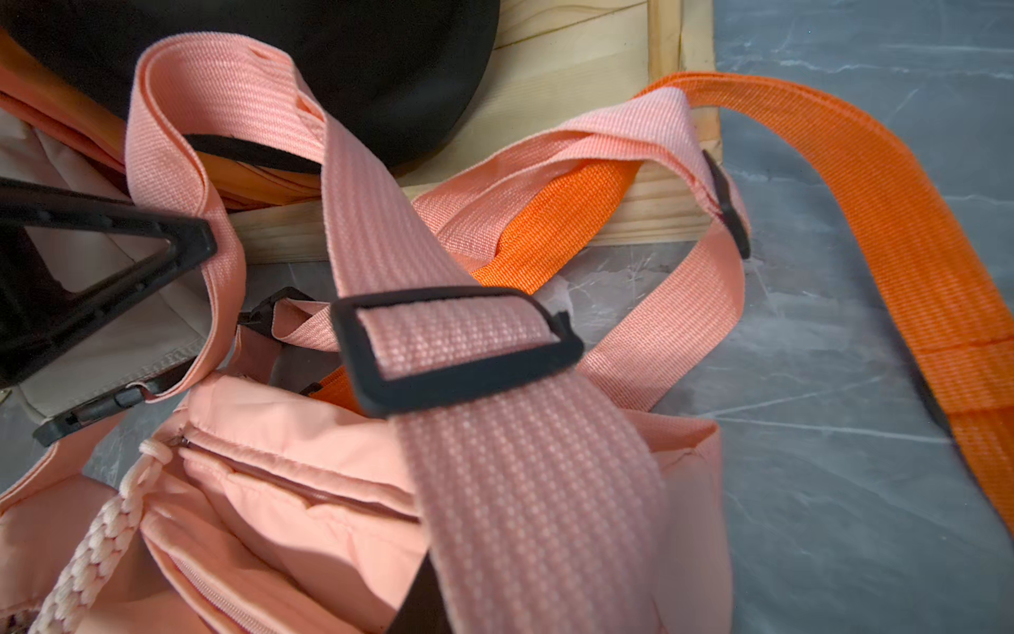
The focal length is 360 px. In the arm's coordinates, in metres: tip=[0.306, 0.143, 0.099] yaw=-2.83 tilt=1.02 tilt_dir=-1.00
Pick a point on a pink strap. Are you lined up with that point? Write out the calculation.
Pink strap: at (586, 527)
Spot straight below the gripper: (571, 518)
Offset right in the image ≈ 0.028 m
Offset up in the image ≈ -0.003 m
Image right, in the arm's axes = (cos(yaw), sin(yaw)) = (cos(-2.83), sin(-2.83)) = (-0.952, -0.307)
Image up, in the arm's axes = (-sin(yaw), cos(yaw)) = (0.307, -0.952)
Move = offset right × image right + offset up × image up = 0.028 × (-0.952, -0.307) + (-0.003) × (0.307, -0.952) = (-0.028, -0.006) m
Goal = tip + move = (0.306, 0.143) + (-0.028, -0.006) = (0.278, 0.137) m
Length of the move = √((-0.028)² + (-0.006)²) = 0.029 m
Lined up (within 0.02 m)? 0.029 ≥ 0.02, so no
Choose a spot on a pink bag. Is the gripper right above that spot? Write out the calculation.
Pink bag: at (290, 505)
Spot straight below the gripper: (571, 518)
Offset right in the image ≈ -0.093 m
Offset up in the image ≈ 0.003 m
Image right, in the arm's axes = (cos(yaw), sin(yaw)) = (cos(-2.83), sin(-2.83)) = (-0.952, -0.307)
Image up, in the arm's axes = (-sin(yaw), cos(yaw)) = (0.307, -0.952)
Move = offset right × image right + offset up × image up = -0.093 × (-0.952, -0.307) + 0.003 × (0.307, -0.952) = (0.089, 0.026) m
Goal = tip + move = (0.306, 0.143) + (0.089, 0.026) = (0.395, 0.169) m
Length of the move = √(0.089² + 0.026²) = 0.093 m
Lined up (within 0.02 m)? 0.093 ≥ 0.02, so no
